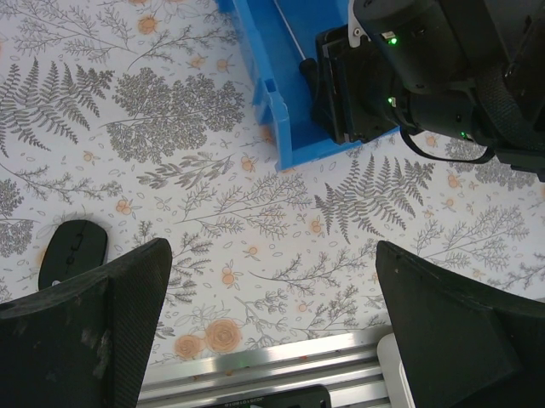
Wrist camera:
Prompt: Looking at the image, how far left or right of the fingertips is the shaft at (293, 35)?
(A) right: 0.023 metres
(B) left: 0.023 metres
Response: (A) right: 0.023 metres

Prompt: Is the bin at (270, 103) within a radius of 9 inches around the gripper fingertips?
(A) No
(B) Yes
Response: (B) Yes

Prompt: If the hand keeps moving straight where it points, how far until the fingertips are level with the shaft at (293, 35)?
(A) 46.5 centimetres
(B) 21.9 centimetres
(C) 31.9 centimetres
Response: (C) 31.9 centimetres

